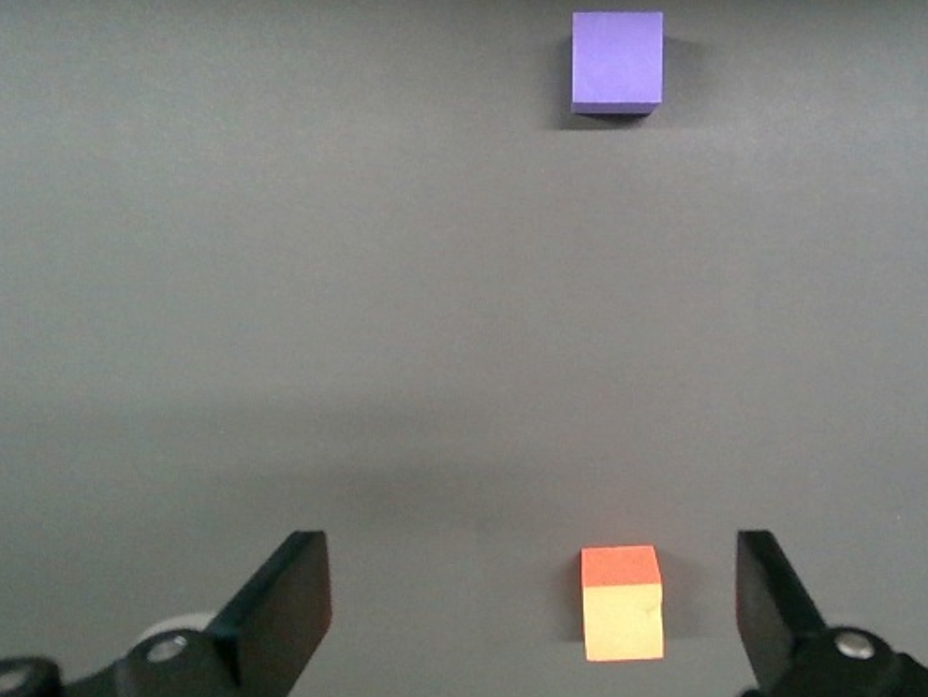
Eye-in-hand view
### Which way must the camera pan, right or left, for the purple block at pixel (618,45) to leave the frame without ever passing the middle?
Left.

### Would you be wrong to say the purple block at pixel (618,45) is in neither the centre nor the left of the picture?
No.

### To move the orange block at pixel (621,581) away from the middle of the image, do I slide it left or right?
Right.

